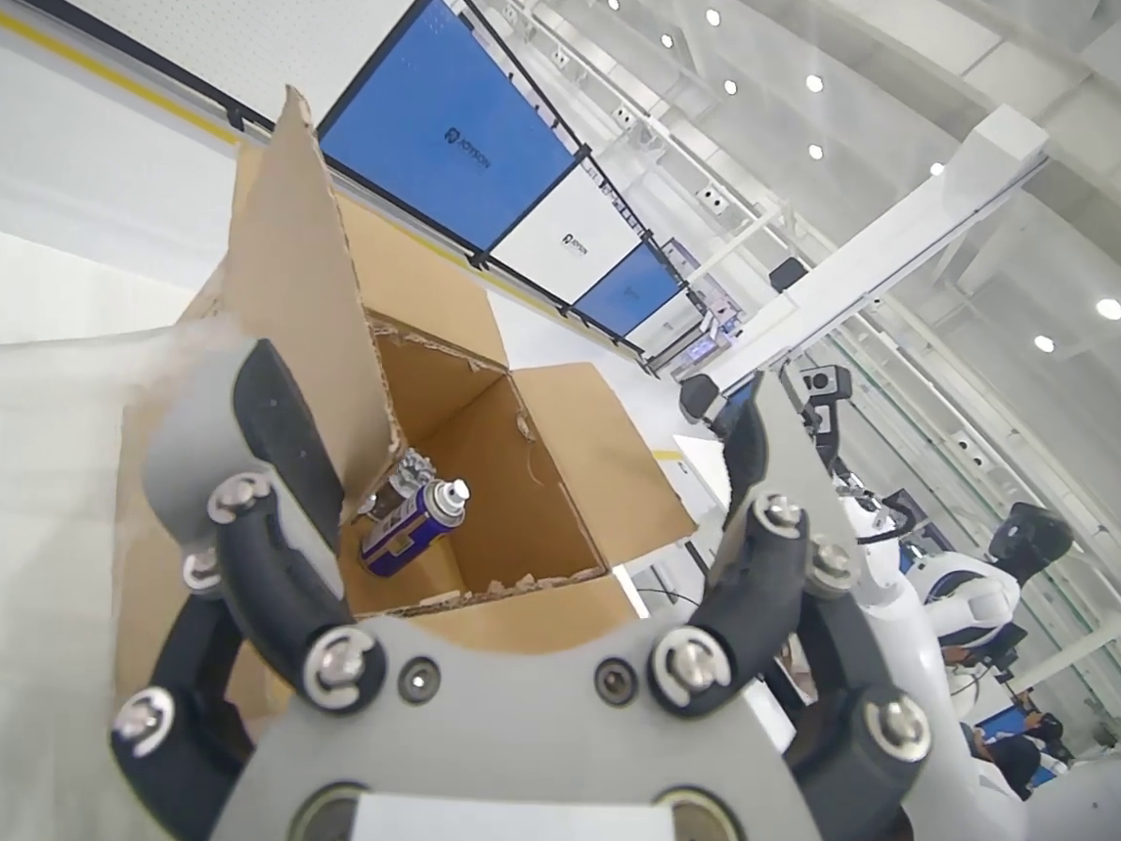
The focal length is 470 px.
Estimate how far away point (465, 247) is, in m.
3.402
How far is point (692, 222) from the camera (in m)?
6.890
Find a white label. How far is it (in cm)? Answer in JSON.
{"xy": [396, 830], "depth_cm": 4.5}
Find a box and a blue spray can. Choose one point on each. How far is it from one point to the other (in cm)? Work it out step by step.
Box: pixel (417, 385), depth ~ 48.6 cm
Blue spray can: pixel (431, 514), depth ~ 37.2 cm
Offset in the image plane ~ 10.2 cm
Depth offset = 48.6 - 37.2 = 11.4 cm
Straight-line distance = sqrt(offset in the image plane**2 + depth offset**2) = sqrt(10.2**2 + 11.4**2) = 15.3 cm
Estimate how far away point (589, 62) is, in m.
7.015
